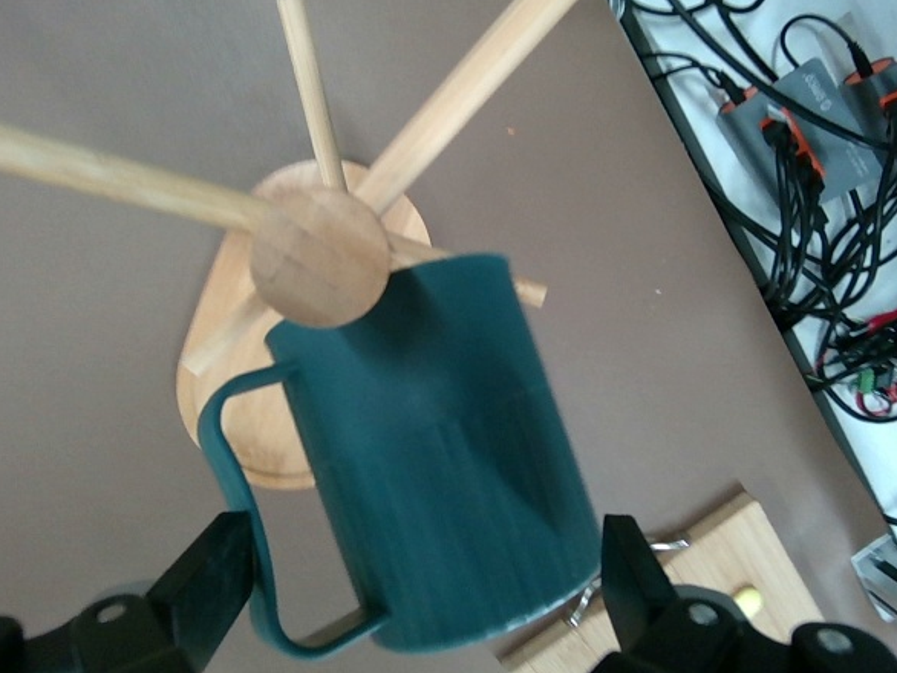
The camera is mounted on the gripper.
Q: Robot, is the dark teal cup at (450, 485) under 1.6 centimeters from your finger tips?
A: No
